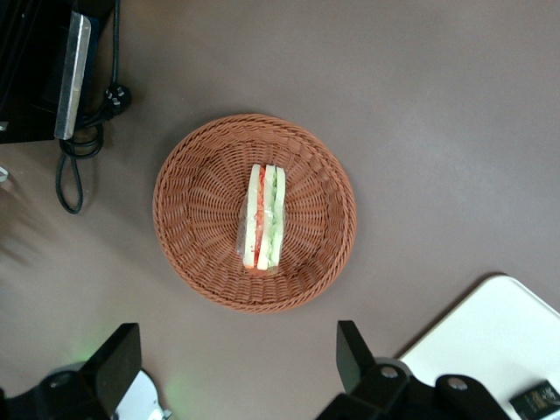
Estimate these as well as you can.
If someone accidentally deleted half the image and the part of the round reddish-brown wicker basket located at column 185, row 254 survived, which half went, right or left?
(1) left (2) right
(2) right

Dragging the cream-beige tray located at column 489, row 341 to the left in the image: away from the centre or toward the centre?
(1) toward the centre (2) away from the centre
(1) toward the centre

To swap the sandwich and the small black-and-white packet located at column 535, row 401, which way should someone at the camera slide the small black-and-white packet located at column 535, row 401, left or right?
(1) right (2) left
(2) left

If someone said the sandwich is to the right of the small black-and-white packet located at column 535, row 401 in this photo, would they be wrong?
(1) yes (2) no
(1) yes

